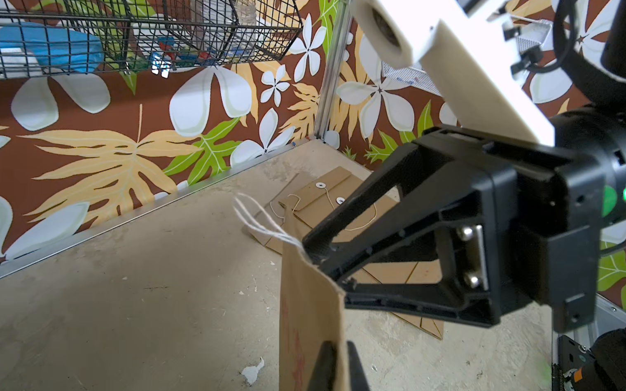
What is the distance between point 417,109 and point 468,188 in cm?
68.4

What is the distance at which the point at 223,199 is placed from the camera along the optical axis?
0.59m

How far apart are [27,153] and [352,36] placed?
691 millimetres

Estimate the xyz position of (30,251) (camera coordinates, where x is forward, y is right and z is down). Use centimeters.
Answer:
(46.0, -42.0, 7.9)

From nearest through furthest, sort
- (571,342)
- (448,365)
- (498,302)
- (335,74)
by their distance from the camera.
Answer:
(498,302), (448,365), (571,342), (335,74)

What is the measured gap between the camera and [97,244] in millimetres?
465

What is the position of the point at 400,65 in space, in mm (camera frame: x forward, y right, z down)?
(103, 34, -46)

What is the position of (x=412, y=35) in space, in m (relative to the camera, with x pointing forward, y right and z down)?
(0.090, 0.033, -0.050)

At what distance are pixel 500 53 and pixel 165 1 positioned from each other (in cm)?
47.6

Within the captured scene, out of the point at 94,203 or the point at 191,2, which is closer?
the point at 191,2

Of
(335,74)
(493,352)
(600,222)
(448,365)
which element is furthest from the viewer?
(335,74)

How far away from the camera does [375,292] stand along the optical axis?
0.387 ft

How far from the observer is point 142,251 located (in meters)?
0.47

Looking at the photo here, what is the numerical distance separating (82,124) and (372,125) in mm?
638

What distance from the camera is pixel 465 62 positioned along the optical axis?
3.71 inches

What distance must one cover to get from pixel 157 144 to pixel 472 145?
0.55 meters

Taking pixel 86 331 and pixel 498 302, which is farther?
pixel 86 331

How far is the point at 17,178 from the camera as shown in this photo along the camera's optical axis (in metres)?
0.41

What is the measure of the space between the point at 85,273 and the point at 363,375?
0.49 metres

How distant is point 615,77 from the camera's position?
0.11 metres

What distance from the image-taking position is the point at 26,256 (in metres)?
0.44

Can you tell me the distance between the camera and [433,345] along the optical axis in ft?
1.40

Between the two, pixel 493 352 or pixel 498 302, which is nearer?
pixel 498 302
